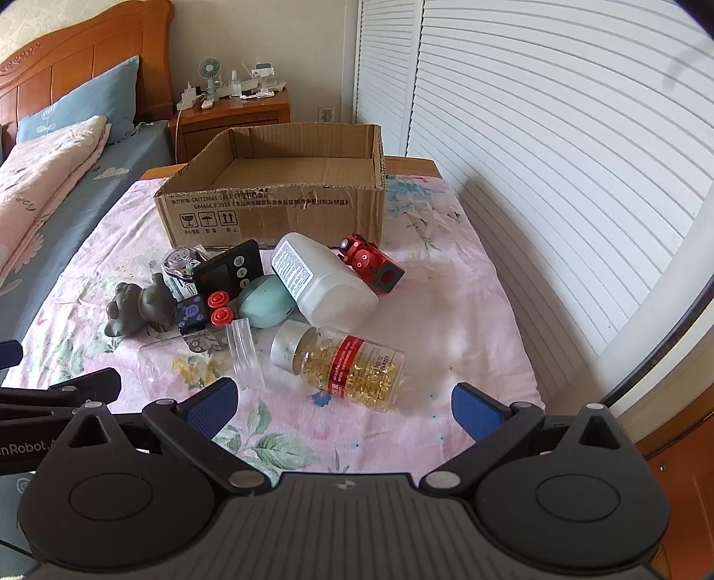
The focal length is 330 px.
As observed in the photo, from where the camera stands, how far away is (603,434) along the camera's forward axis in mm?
64

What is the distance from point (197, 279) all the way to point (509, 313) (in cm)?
29.8

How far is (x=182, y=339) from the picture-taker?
279 mm

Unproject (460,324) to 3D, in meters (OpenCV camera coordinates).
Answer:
(0.105, 0.016, 0.292)

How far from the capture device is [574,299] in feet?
1.242

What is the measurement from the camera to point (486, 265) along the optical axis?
0.348 m

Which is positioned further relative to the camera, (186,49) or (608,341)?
(186,49)

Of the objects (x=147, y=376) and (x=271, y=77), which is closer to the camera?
(x=147, y=376)

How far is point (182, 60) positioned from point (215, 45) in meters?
0.165

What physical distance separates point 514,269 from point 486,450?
0.520 m

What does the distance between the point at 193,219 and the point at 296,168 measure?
213 millimetres

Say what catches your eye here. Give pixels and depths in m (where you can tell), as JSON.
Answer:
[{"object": "red toy", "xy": [373, 263], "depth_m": 0.289}, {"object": "clear plastic cup", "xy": [214, 353]}, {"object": "grey toy animal", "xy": [134, 308], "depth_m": 0.264}, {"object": "white bottle", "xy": [326, 279], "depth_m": 0.244}, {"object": "red label", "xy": [348, 364], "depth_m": 0.218}, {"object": "black timer", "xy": [230, 270], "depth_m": 0.294}]

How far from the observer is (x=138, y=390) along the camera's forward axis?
9.47 inches

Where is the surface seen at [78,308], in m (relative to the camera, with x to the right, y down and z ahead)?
(-0.314, 0.003, 0.299)

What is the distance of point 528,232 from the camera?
456mm

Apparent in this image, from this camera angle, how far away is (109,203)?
662mm

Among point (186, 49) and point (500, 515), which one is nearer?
point (500, 515)

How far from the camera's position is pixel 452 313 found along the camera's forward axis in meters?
0.301
